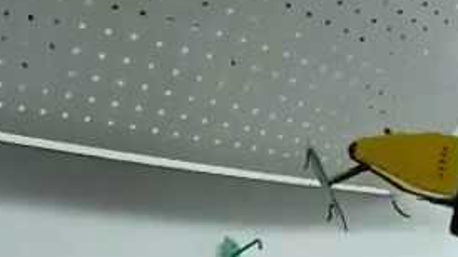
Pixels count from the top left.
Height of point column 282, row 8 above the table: 8.9 inches
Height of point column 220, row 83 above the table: 5.0 inches
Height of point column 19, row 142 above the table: 0.0 inches
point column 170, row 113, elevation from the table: 3.1 inches
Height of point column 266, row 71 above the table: 6.1 inches
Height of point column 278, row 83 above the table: 5.7 inches
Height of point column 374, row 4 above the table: 10.8 inches
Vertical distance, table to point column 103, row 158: 0.0 inches
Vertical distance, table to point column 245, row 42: 7.1 inches
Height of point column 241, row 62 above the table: 6.2 inches
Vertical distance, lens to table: 11.5 inches
